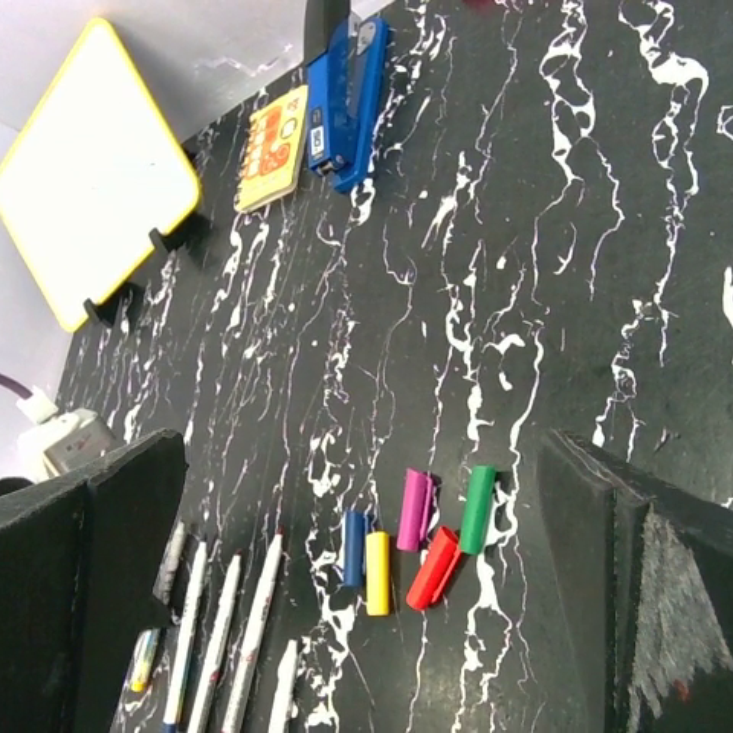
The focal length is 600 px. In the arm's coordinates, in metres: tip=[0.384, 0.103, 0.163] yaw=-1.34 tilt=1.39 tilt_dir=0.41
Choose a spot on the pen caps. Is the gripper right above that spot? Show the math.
Pen caps: at (417, 542)
Where the gripper would land: (616, 518)
Offset right in the picture: about -0.105 m
Offset up in the picture: about 0.002 m
Picture right, in the arm's axes = (cos(yaw), sin(yaw)) = (cos(-1.34), sin(-1.34)) = (0.229, -0.973)
Picture up, in the arm's axes = (-sin(yaw), cos(yaw)) = (0.973, 0.229)
Move = offset right * picture right + offset up * picture up = -0.105 * (0.229, -0.973) + 0.002 * (0.973, 0.229) = (-0.022, 0.103) m
Goal = tip + move = (0.384, 0.103) + (-0.022, 0.103) = (0.362, 0.206) m
Distance to move = sqrt((-0.022)^2 + 0.103^2) = 0.105 m
Lined up (within 0.02 m)? 0.105 >= 0.02, so no
